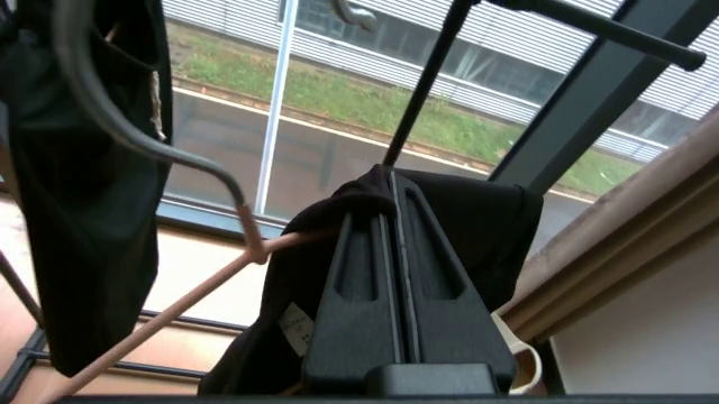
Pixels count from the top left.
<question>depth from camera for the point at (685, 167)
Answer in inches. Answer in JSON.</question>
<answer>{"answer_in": 16.1}</answer>
